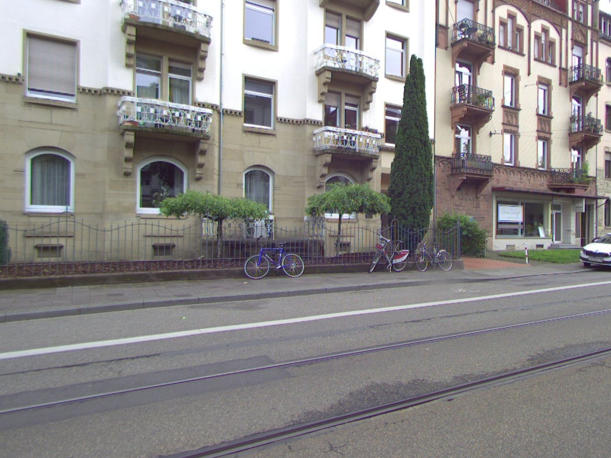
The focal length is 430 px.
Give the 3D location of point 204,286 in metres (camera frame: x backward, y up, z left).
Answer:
(-9.16, -1.17, 2.13)

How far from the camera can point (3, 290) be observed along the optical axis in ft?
27.0

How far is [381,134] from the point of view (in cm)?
2102

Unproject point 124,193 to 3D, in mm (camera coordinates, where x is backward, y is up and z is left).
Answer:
(-15314, 1204, 6343)

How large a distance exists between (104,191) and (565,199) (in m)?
28.7

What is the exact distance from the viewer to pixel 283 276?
428 inches

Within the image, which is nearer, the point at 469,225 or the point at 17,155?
the point at 17,155

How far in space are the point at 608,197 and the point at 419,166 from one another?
2552cm

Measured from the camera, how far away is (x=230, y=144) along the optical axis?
57.2 feet

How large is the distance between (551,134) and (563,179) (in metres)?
3.08

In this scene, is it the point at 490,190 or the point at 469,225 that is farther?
the point at 490,190

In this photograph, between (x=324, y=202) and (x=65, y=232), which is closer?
(x=324, y=202)

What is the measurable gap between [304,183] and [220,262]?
8079mm

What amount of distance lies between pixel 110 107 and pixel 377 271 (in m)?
10.6

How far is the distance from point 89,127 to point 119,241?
12.9 feet

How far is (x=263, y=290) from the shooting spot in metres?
9.19

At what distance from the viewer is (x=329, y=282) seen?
33.4 feet

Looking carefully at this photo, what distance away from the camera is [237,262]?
11.3 meters

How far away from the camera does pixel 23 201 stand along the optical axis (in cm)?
1449

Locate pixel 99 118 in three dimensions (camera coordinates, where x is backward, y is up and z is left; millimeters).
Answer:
(-15062, 3704, 7094)

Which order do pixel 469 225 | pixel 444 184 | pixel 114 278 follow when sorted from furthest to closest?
pixel 444 184, pixel 469 225, pixel 114 278

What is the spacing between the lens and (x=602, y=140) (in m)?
30.9

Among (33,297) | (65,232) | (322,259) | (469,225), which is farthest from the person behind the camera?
(469,225)
